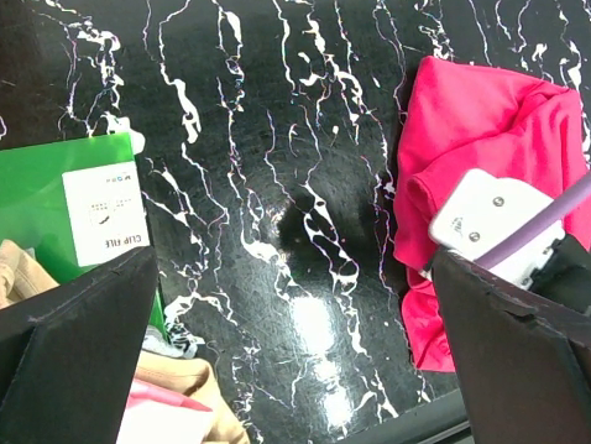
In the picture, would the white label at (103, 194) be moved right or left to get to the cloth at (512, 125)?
right
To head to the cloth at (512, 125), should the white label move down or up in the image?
up
